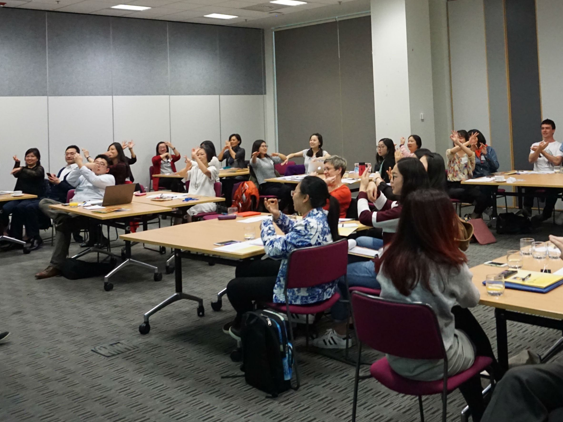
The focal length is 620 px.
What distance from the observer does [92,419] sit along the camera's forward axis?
334 cm

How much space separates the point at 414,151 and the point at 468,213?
8.28 ft

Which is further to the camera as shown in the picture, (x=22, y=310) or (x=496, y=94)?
(x=496, y=94)

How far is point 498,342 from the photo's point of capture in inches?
116

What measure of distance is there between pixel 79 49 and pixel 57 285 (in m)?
5.55

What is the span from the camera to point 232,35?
12580 mm

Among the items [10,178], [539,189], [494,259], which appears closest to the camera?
[494,259]

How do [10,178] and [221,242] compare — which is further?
[10,178]

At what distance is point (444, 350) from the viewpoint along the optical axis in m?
2.48

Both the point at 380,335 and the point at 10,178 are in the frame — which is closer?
the point at 380,335

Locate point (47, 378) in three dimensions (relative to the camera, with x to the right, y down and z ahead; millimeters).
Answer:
(-1483, 1062, 3938)

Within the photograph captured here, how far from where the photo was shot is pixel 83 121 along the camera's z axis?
10.5 m

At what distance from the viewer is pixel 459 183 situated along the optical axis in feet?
27.7

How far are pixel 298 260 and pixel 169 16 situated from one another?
8810 mm

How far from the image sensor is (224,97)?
12.5m

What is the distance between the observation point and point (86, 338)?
183 inches

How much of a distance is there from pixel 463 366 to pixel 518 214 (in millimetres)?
6467

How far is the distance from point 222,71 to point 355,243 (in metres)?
8.73

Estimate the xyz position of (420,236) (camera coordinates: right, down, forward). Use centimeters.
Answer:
(57, 10, 259)

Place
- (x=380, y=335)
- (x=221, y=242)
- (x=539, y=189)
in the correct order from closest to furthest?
1. (x=380, y=335)
2. (x=221, y=242)
3. (x=539, y=189)

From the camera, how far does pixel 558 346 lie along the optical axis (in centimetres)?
379

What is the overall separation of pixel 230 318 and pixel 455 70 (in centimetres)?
748

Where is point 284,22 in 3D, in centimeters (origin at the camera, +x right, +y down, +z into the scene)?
(7, -376, 1243)
